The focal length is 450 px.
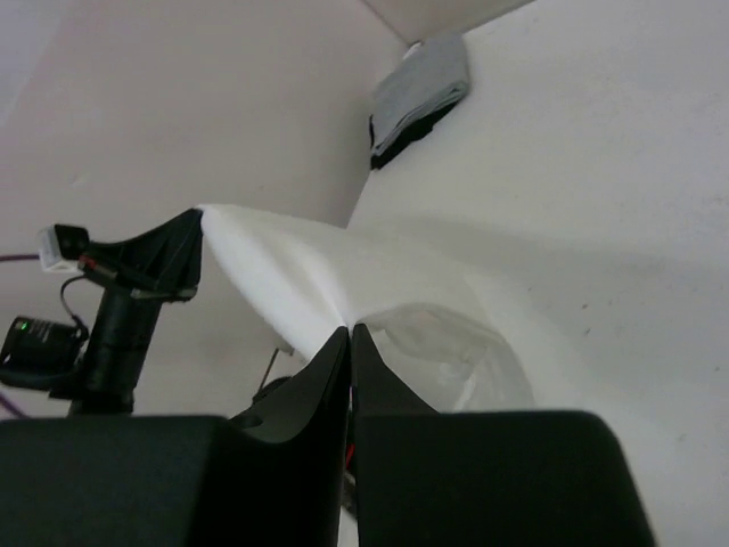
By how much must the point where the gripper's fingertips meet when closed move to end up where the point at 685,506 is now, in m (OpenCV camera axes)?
(0.242, 0.151, 0.180)

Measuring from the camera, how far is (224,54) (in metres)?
0.795

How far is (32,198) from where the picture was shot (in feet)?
2.153

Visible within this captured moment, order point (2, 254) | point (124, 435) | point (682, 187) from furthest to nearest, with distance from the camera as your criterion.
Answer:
point (2, 254), point (682, 187), point (124, 435)

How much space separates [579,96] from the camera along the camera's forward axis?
1.813 ft

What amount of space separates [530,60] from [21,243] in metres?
0.795

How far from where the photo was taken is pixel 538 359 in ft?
1.521

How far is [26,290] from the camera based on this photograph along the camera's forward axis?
0.662m

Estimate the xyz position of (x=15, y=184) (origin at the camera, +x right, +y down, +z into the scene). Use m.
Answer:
(-0.510, -0.136, 0.642)

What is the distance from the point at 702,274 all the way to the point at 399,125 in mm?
563

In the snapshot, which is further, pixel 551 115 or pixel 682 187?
pixel 551 115

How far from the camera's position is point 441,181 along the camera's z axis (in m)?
0.704

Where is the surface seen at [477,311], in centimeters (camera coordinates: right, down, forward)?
(13.3, 4.1, 53.4)

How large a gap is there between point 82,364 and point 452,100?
0.657 metres

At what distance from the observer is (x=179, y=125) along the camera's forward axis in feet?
2.508

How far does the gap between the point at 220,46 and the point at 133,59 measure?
15.0cm

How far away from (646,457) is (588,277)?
175 mm

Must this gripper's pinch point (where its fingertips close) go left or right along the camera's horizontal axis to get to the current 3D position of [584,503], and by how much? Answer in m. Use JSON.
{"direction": "right", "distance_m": 0.019}

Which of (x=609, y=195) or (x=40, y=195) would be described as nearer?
(x=609, y=195)

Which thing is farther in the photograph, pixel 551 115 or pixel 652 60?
pixel 551 115

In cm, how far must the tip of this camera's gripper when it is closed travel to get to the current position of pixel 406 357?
6.3

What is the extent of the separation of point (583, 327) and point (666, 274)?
8.7 cm

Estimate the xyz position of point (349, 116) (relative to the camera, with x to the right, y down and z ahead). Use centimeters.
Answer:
(-3.7, -34.4, 95.9)

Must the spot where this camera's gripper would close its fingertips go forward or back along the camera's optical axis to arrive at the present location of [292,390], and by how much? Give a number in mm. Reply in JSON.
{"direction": "back", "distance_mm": 57}

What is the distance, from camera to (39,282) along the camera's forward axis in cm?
67.0

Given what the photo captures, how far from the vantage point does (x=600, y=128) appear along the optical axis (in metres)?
0.511

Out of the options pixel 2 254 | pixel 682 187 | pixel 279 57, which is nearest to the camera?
pixel 682 187
